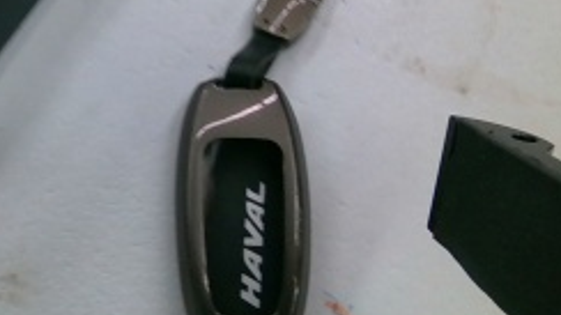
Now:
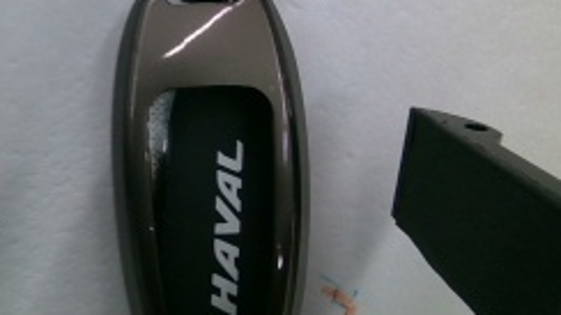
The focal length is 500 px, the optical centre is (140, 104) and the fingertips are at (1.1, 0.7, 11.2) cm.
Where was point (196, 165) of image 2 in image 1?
[231, 198]
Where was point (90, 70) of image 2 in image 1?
[161, 135]
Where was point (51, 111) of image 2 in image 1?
[133, 160]
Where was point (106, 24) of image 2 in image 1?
[174, 106]
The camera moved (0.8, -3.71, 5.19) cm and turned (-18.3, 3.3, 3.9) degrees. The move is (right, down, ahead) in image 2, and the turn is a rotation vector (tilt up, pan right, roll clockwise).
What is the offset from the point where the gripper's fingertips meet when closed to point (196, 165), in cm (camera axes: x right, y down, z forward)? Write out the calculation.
In image 1: (231, 198)
Lens distortion: small
Without the rotation = (231, 198) rotated by (18.3, -3.3, -3.9) degrees = (201, 31)
Shift in y = 31 - 165 = -134 px
Pixels from centre = 31 - 104 = -73 px
Depth = (focal length * move down - pixels from centre * move ahead) / shift = (500 * (-3.71) - (-73) * 5.19) / (-134) = (-1855 - (-378.87)) / (-134) = -1476.13 / (-134) = 11.0 cm
Right of the camera = (x - centre x) * depth / focal length = (196 - 140) * 11.0 / 500 = 1.2 cm
Down from the camera = (y - centre y) * depth / focal length = (165 - 104) * 11.0 / 500 = 1.3 cm
Offset = (right, down, depth) - fingertips = (1.2, 1.3, 11.0) - (1.1, 0.7, 11.2) = (0.1, 0.6, -0.2) cm
Between the fingers? yes
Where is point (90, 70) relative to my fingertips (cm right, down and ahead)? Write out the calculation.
In image 1: (161, 135)
Lens distortion: small
Without the rotation = (161, 135) rotated by (18.3, -3.3, -3.9) degrees = (129, -28)
Shift in y = -28 - 70 = -98 px
Pixels from centre = -28 - 104 = -132 px
Depth = (focal length * move down - pixels from centre * move ahead) / shift = (500 * (-3.71) - (-132) * 5.19) / (-98) = (-1855 - (-685.08)) / (-98) = -1169.92 / (-98) = 11.9 cm
Right of the camera = (x - centre x) * depth / focal length = (90 - 140) * 11.9 / 500 = -1.2 cm
Down from the camera = (y - centre y) * depth / focal length = (70 - 104) * 11.9 / 500 = -0.8 cm
Offset = (right, down, depth) - fingertips = (-1.2, -0.8, 11.9) - (1.1, 0.7, 11.2) = (-2.3, -1.5, 0.7) cm
Between the fingers? maybe
